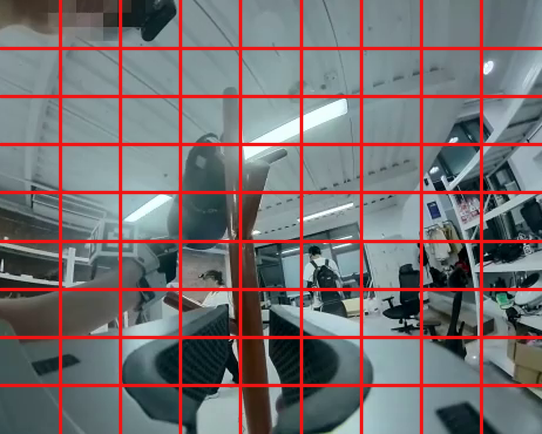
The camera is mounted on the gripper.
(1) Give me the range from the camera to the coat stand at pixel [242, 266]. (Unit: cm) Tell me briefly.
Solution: Somewhere near 20 centimeters.
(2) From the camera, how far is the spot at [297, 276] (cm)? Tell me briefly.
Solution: Around 532 centimeters.
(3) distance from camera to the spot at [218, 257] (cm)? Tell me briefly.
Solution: Close to 526 centimeters.
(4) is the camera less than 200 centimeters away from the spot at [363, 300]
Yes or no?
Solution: no
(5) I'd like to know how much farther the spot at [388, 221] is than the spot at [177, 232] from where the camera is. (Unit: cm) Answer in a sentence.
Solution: The spot at [388, 221] sits 405 centimeters further back.
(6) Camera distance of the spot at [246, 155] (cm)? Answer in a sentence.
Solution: I'd estimate 165 centimeters.
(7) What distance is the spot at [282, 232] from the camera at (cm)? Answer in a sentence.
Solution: It's about 531 centimeters away.
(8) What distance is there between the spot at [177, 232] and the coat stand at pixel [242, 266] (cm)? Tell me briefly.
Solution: Estimated: 23 centimeters.
